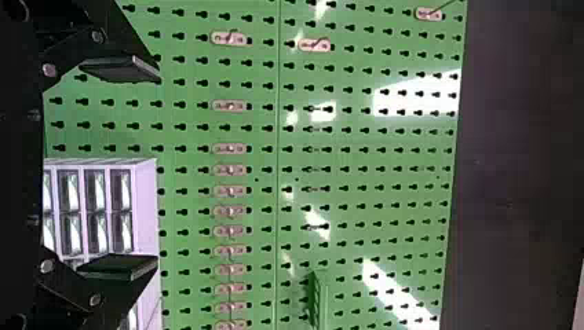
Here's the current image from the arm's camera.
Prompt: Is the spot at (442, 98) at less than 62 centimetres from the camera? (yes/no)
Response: No

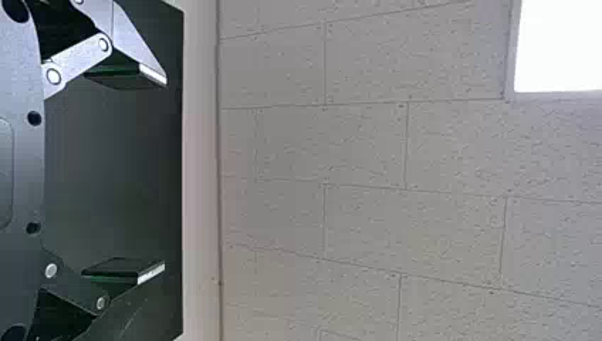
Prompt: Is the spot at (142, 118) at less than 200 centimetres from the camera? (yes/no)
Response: Yes

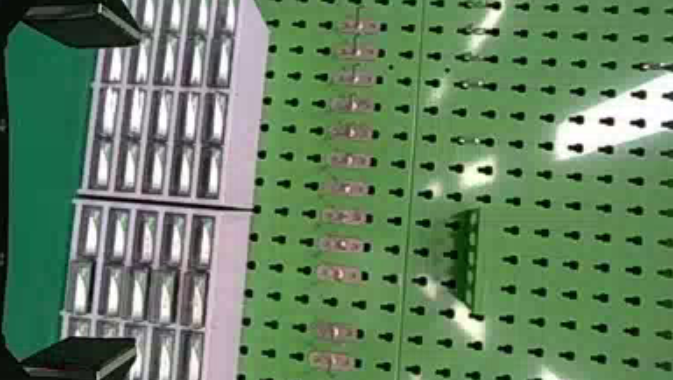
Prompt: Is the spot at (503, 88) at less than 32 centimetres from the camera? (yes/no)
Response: No

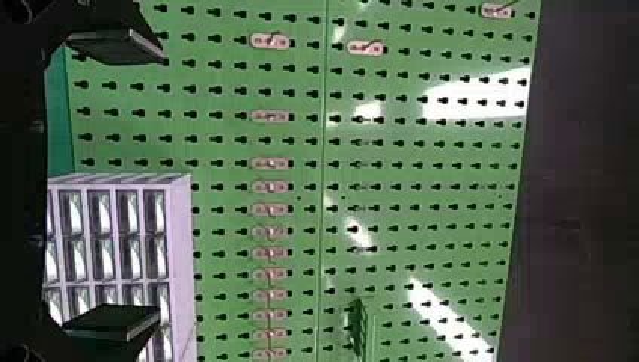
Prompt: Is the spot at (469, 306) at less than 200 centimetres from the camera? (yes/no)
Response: Yes

